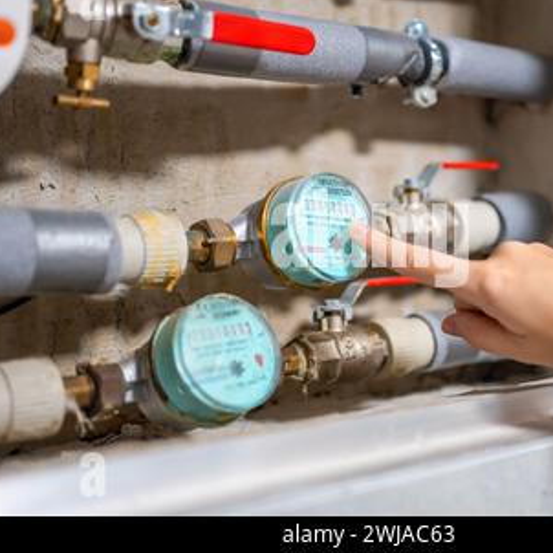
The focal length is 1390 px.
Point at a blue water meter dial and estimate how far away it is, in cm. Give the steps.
Location: (216, 359)
Opposite edges: (158, 389), (271, 332)
Apparent size = sqrt((271 - 158)^2 + (389 - 332)^2) = 127 px
Real size: about 6.9 cm
Distance from the camera = focal length * real size / apparent size = 1390 * 6.9 / 127 = 75.5 cm
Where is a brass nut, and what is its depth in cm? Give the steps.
Location: (213, 246)
Opposite edges: (213, 220), (213, 271)
Apparent size = 271 - 220 = 51 px
Real size: about 3.0 cm
Distance from the camera = focal length * real size / apparent size = 1390 * 3.0 / 51 = 81.8 cm
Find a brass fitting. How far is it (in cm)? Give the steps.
Location: (336, 356)
Opposite edges: (284, 363), (389, 348)
Apparent size = sqrt((389 - 284)^2 + (363 - 348)^2) = 106 px
Real size: about 6.4 cm
Distance from the camera = focal length * real size / apparent size = 1390 * 6.4 / 106 = 83.9 cm
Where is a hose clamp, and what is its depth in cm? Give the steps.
Location: (433, 66)
Opposite edges: (423, 22), (427, 108)
Apparent size = sqrt((427 - 423)^2 + (108 - 22)^2) = 86 px
Real size: about 5.7 cm
Distance from the camera = focal length * real size / apparent size = 1390 * 5.7 / 86 = 92.1 cm
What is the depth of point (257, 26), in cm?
80.4
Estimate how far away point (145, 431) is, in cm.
82.0
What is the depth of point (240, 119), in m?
0.921
